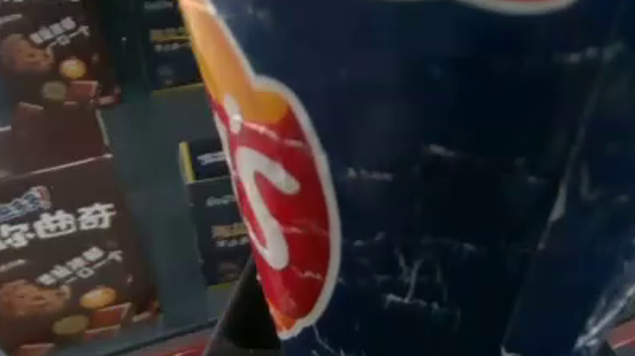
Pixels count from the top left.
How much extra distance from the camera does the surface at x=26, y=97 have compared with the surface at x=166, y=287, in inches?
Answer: About 3 in.
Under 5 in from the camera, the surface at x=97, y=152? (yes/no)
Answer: no
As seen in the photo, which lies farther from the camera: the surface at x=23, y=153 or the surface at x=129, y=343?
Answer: The surface at x=129, y=343, I'd say.
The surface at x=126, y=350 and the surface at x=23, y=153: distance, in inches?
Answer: About 6 in.
